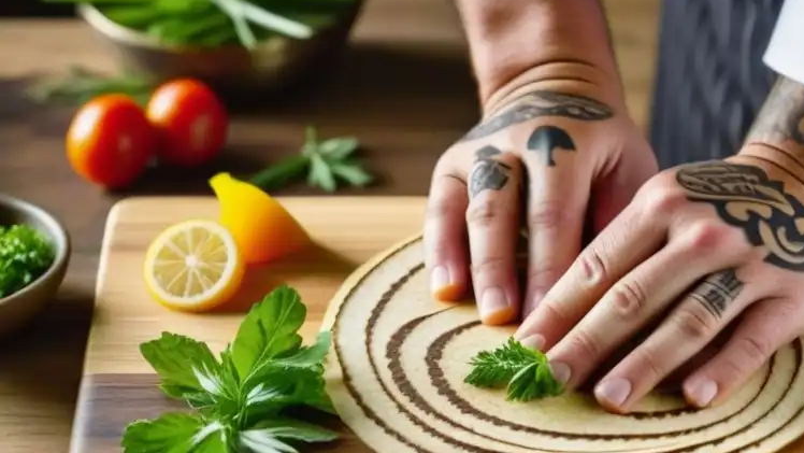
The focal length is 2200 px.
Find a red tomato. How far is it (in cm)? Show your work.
Pixel: (110, 140)
Edges: (103, 185), (117, 94)
Size in pixels = √((117 − 103)² + (185 − 94)²) = 92 px
Actual size ≈ 4.8 cm
Depth = focal length × actual size ÷ size in pixels = 2200 × 4.8 ÷ 92 = 114.8 cm
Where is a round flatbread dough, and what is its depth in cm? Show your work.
Pixel: (539, 436)
Edges: (327, 365), (793, 440)
Size in pixels = √((793 − 327)² + (440 − 365)²) = 472 px
Actual size ≈ 20.4 cm
Depth = focal length × actual size ÷ size in pixels = 2200 × 20.4 ÷ 472 = 95.1 cm
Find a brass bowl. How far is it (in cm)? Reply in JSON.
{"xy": [232, 59], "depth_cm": 121.1}
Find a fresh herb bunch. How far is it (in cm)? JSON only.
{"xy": [237, 397], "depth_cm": 92.6}
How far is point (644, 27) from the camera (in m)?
1.369
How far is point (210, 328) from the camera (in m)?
1.003
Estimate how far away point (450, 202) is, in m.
1.029
